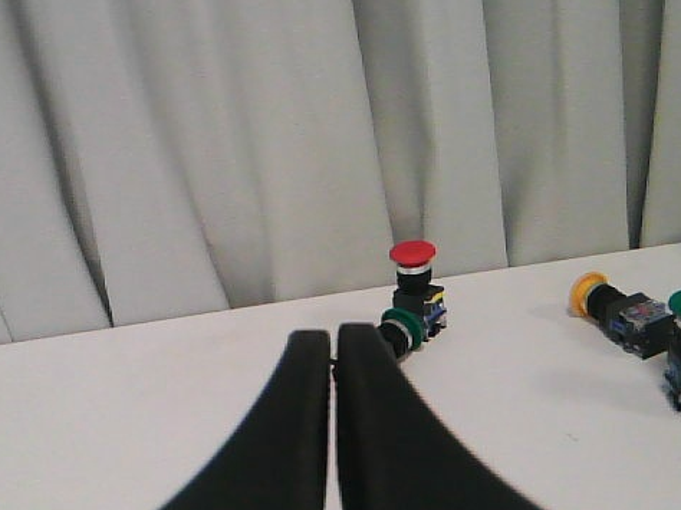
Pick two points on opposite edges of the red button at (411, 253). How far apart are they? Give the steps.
True span ≈ 3.5 cm
Edges: (390, 253), (434, 253)
Span in the image = 434 - 390 = 44 px
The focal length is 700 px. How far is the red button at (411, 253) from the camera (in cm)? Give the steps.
Distance from the camera = focal length · true span / span in the image = 700 · 3.5 / 44 = 55.7 cm
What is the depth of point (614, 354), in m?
0.516
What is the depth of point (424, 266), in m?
0.558
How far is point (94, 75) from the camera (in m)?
0.584
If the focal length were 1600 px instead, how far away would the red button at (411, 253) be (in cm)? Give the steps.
Distance from the camera = focal length · true span / span in the image = 1600 · 3.5 / 44 = 127.3 cm
